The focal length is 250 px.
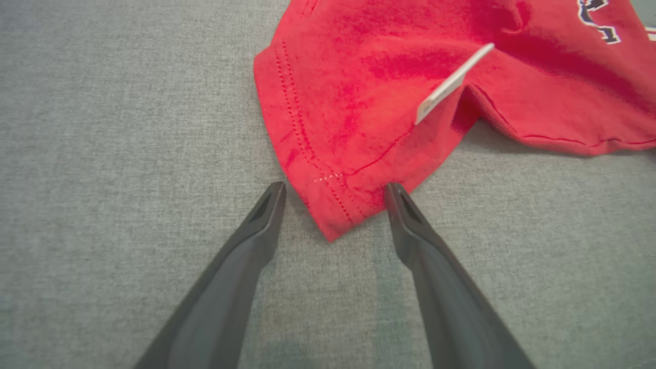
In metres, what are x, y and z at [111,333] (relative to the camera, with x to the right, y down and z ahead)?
(-0.070, 0.050, 0.078)

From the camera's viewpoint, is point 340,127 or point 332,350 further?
point 340,127

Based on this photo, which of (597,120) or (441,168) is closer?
(441,168)

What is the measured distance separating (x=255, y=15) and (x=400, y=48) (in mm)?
92

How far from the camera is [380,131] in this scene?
0.115 meters

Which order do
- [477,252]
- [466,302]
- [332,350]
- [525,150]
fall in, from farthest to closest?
1. [525,150]
2. [477,252]
3. [332,350]
4. [466,302]

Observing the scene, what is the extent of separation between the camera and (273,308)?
0.087 m

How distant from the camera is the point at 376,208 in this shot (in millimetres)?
104

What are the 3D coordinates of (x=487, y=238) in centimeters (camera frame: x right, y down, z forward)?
(7.0, 2.6, 11.0)

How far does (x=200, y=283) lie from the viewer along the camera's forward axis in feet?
0.211

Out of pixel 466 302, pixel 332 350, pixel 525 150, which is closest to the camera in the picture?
pixel 466 302

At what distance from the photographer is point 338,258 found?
3.77 inches

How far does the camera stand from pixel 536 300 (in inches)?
4.04

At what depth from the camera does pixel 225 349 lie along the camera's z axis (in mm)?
60

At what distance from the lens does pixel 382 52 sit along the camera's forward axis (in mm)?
131

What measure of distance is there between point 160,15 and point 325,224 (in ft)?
0.519

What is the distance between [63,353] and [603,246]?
226 millimetres

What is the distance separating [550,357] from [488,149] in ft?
0.307

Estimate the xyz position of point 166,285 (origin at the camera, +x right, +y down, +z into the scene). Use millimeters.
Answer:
(-55, 36, 84)

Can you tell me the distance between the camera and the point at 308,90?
0.119 m

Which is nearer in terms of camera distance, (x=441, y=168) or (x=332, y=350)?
(x=332, y=350)

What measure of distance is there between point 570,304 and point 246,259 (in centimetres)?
13.7

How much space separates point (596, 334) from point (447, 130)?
11.0 cm
